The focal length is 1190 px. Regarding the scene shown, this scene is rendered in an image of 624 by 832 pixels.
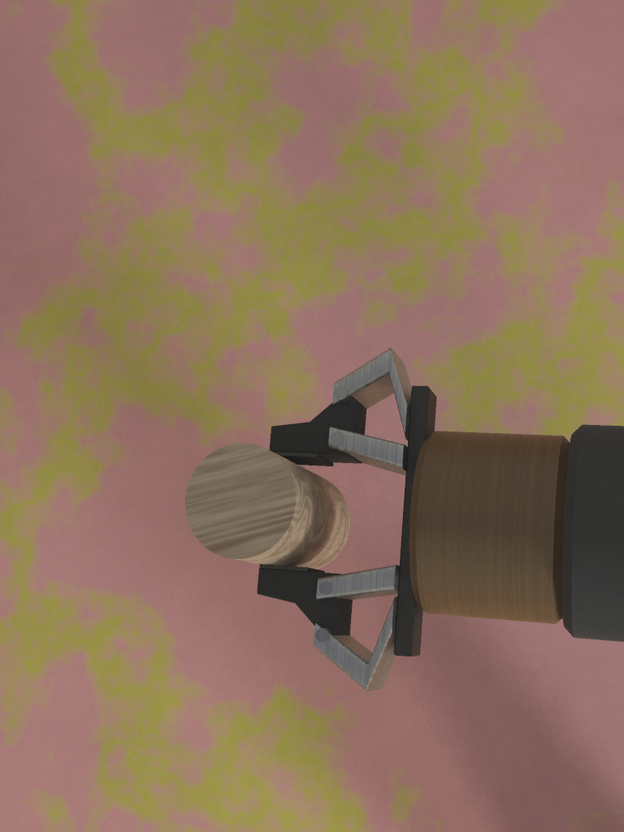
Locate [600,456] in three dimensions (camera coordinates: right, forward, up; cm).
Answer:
(8.6, 35.6, -1.2)

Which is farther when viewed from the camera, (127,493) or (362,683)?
(127,493)

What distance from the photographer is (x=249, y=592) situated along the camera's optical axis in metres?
0.664

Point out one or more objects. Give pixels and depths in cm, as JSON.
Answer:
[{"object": "cylinder", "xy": [265, 509], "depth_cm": 36.9}]

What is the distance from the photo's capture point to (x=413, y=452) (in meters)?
0.390

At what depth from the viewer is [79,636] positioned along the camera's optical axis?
66.5 centimetres

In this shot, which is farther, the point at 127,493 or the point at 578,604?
the point at 127,493

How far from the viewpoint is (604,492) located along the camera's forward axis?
0.349m

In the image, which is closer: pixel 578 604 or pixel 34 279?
pixel 578 604

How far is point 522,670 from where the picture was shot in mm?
658

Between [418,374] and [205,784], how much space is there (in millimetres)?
257

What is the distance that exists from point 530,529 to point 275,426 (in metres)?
0.095

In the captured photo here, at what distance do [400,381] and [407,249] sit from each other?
0.954 feet

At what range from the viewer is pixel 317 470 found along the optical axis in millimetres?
665

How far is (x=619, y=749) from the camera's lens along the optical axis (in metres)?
0.655

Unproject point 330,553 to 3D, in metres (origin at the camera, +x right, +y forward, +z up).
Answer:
(0.007, 0.427, -0.049)

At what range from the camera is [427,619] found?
66.1cm

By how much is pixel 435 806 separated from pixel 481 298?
28.2cm
